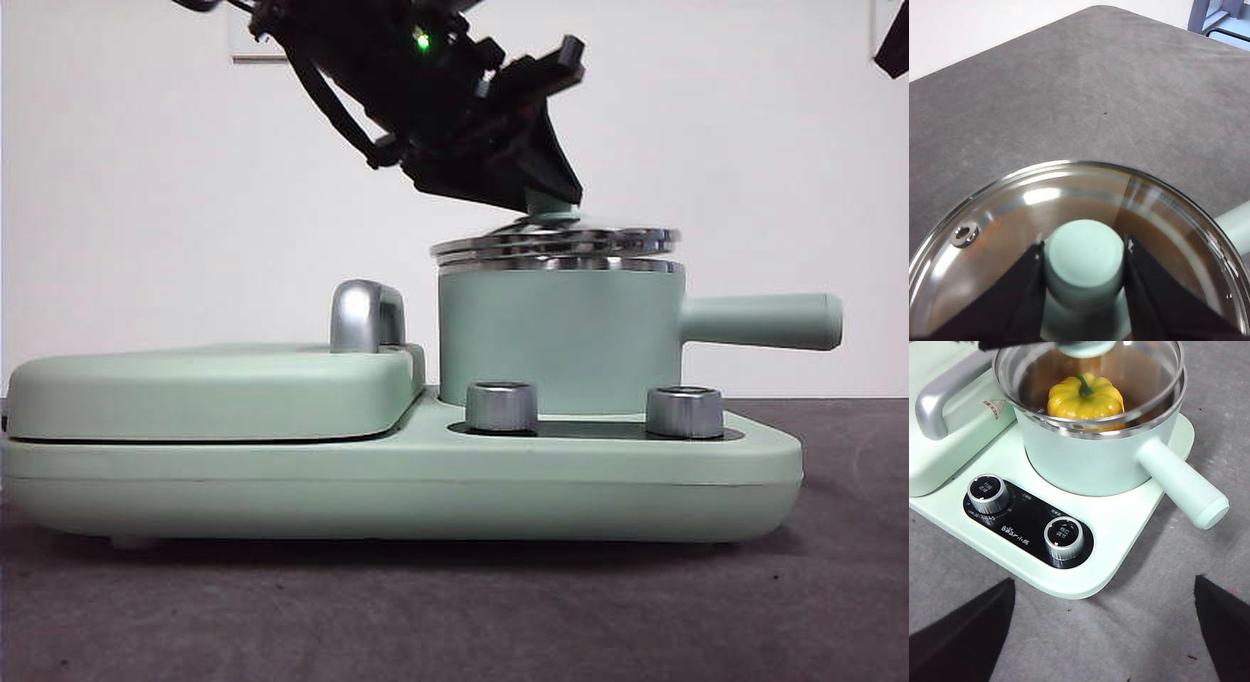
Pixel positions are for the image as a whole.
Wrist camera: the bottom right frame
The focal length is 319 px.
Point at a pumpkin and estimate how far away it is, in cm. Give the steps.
Position in the image: (1084, 399)
Opposite edges: (1048, 396), (1121, 396)
Size in pixels = 1121 - 1048 = 73 px
True size ≈ 7.5 cm
Depth = focal length × true size / size in pixels = 319 × 7.5 / 73 = 32.8 cm
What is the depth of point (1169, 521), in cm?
36.9
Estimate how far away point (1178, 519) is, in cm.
37.1
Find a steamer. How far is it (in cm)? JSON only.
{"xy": [1098, 455], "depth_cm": 26.3}
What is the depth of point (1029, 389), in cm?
30.9
